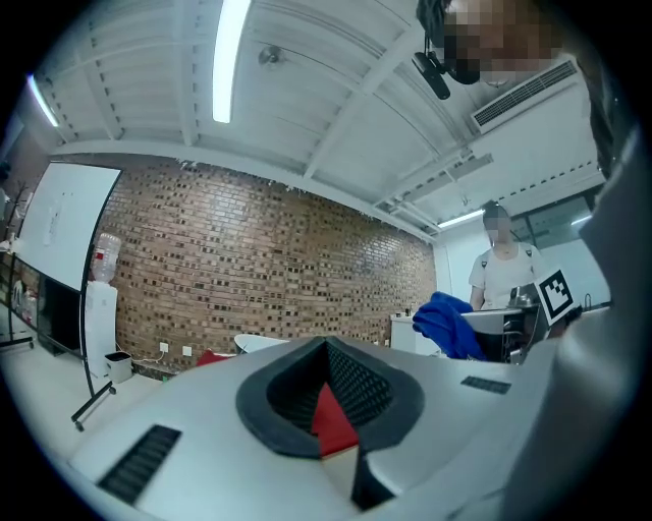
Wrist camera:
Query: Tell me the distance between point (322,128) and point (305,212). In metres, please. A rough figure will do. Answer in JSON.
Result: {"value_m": 1.2}
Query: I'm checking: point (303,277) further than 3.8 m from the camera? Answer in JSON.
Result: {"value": false}
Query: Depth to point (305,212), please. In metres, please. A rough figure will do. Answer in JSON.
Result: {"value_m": 2.3}
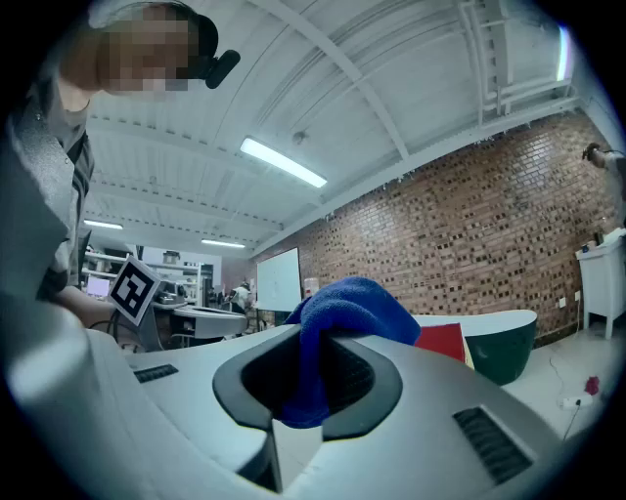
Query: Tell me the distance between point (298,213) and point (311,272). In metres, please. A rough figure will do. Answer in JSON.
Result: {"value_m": 1.8}
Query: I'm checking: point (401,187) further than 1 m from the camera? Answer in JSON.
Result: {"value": true}
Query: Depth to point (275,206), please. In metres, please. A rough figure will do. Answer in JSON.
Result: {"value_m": 3.7}
